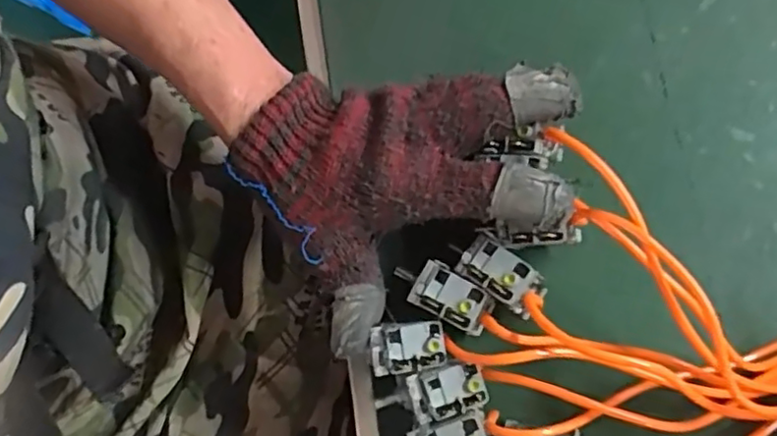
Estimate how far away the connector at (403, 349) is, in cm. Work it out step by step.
Endpoints: (369, 348), (445, 348)
True span ≈ 3.9 cm
Span in pixels = 445 - 369 = 76 px
Focal length ≈ 630 px
Depth = focal length * true span / span in pixels = 630 * 3.9 / 76 = 32.3 cm
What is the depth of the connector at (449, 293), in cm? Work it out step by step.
Endpoints: (396, 267), (482, 314)
True span ≈ 5.0 cm
Span in pixels = sqrt((482 - 396)^2 + (314 - 267)^2) = 98 px
Depth = focal length * true span / span in pixels = 630 * 5.0 / 98 = 32.1 cm
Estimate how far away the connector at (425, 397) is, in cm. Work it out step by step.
Endpoints: (377, 409), (482, 377)
True span ≈ 5.6 cm
Span in pixels = sqrt((482 - 377)^2 + (409 - 377)^2) = 110 px
Depth = focal length * true span / span in pixels = 630 * 5.6 / 110 = 32.1 cm
